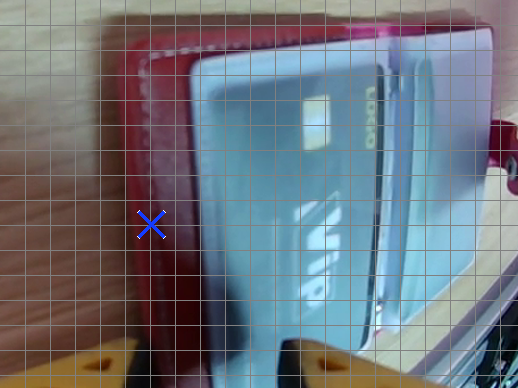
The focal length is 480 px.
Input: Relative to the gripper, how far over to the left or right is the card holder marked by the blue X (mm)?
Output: 12 mm to the left
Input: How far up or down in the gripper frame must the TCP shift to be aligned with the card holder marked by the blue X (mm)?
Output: 30 mm up
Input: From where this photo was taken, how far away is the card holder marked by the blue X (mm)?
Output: 83 mm
